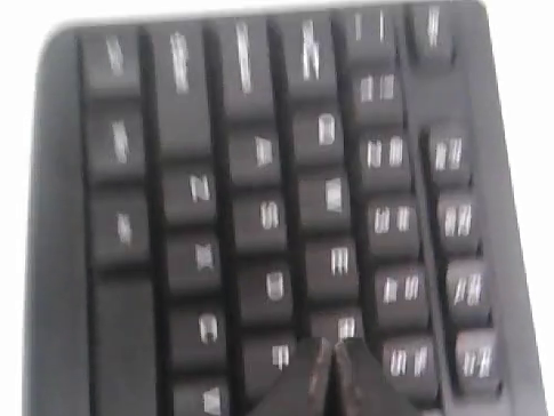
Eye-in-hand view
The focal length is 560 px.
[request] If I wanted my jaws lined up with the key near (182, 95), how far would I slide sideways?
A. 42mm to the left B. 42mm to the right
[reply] A
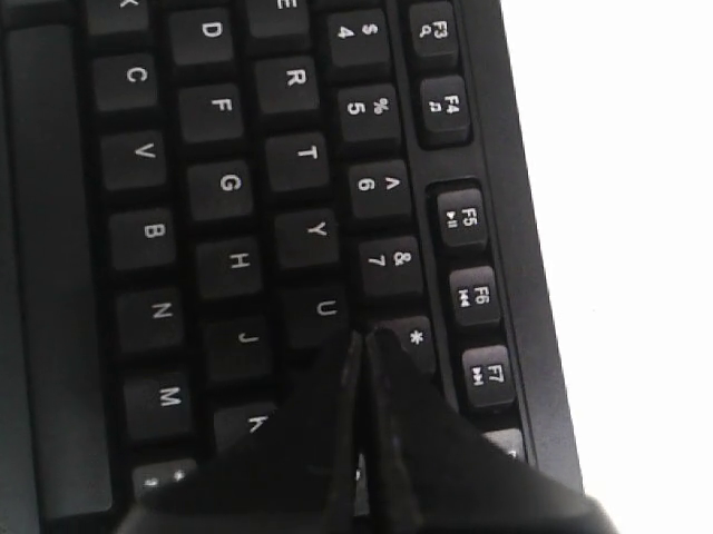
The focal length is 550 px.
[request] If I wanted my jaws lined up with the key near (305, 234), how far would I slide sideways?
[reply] 13mm to the left
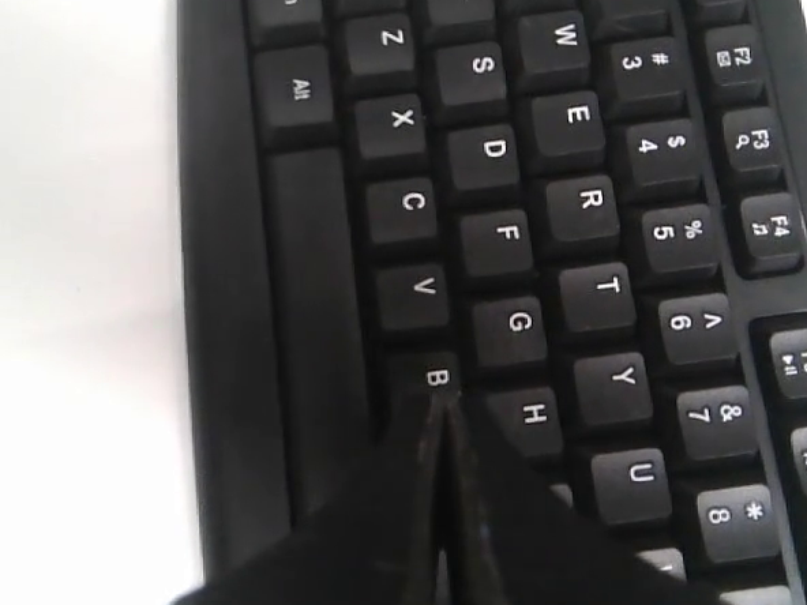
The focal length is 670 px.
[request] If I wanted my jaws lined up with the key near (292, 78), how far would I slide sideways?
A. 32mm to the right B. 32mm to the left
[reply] B
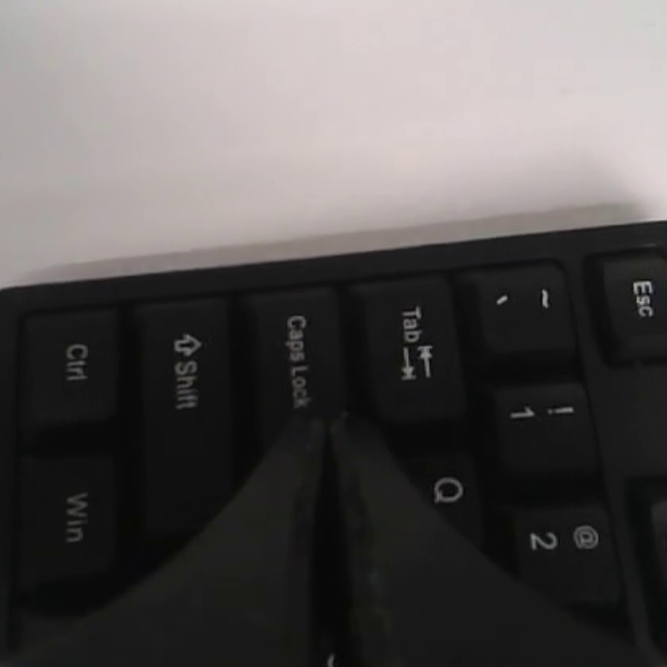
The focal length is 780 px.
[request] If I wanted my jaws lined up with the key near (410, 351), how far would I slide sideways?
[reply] 14mm to the right
